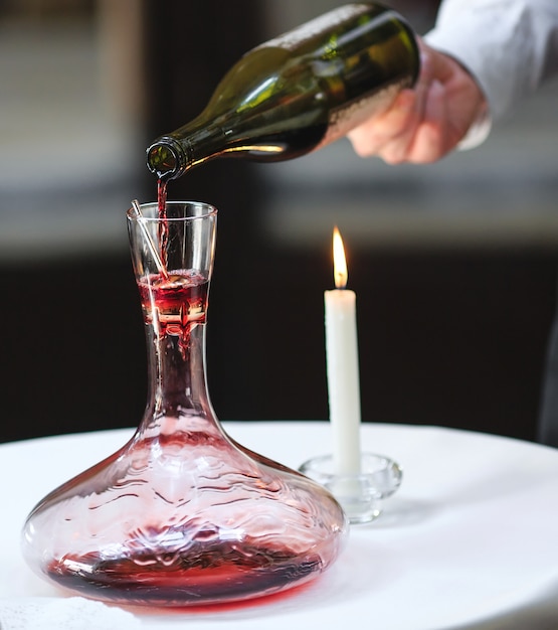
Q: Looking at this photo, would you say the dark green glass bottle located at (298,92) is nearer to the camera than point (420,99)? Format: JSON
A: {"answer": true}
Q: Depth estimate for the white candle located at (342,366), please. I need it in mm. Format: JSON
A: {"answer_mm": 1345}
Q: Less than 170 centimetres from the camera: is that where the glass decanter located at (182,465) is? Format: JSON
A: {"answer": true}
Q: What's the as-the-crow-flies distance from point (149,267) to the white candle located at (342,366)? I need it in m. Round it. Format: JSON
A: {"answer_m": 0.20}
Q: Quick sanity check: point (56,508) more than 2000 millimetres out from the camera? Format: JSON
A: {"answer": false}
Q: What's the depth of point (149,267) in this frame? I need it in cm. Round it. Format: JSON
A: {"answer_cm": 121}
